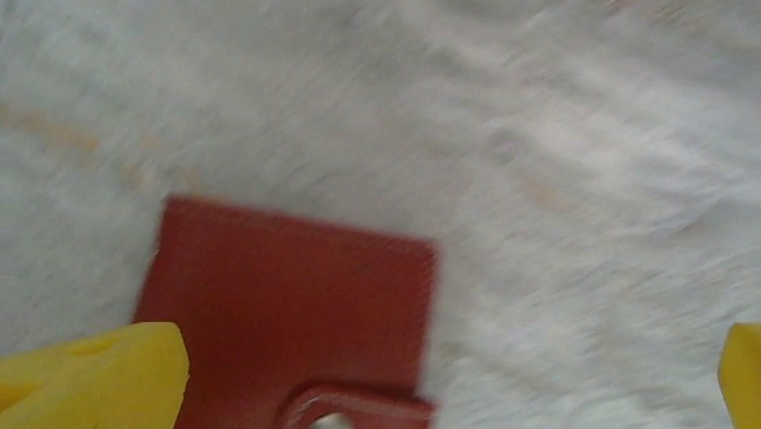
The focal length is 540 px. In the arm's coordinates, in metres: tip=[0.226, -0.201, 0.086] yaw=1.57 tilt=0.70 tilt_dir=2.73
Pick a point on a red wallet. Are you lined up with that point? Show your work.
Red wallet: at (299, 314)
Spot straight below the gripper: (384, 315)
Error right in the picture ≈ -0.023 m
Error up in the picture ≈ 0.001 m
Picture right, in the arm's axes = (cos(yaw), sin(yaw)) = (cos(1.57), sin(1.57)) = (0.001, 1.000)
Picture up, in the arm's axes = (-sin(yaw), cos(yaw)) = (-1.000, 0.001)
Move = error right × picture right + error up × picture up = -0.023 × (0.001, 1.000) + 0.001 × (-1.000, 0.001) = (-0.001, -0.023) m
Goal = tip + move = (0.226, -0.201) + (-0.001, -0.023) = (0.225, -0.224) m
Length of the move = √((-0.001)² + (-0.023)²) = 0.023 m
Lined up (within 0.02 m)? 0.023 ≥ 0.02, so no
